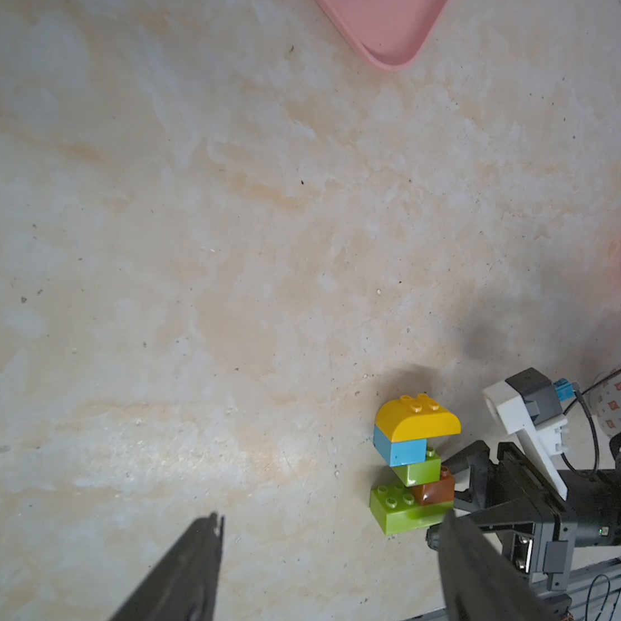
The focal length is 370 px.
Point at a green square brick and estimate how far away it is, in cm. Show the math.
Location: (421, 472)
Endpoints: (401, 481), (440, 459)
Size in pixels = √((440 − 401)² + (481 − 459)²) = 45 px
Real size ≈ 3.9 cm
Depth = focal length × real size / size in pixels = 370 × 3.9 / 45 = 32.1 cm
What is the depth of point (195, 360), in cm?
23.4
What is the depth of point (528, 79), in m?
0.323
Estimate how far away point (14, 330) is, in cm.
18.8
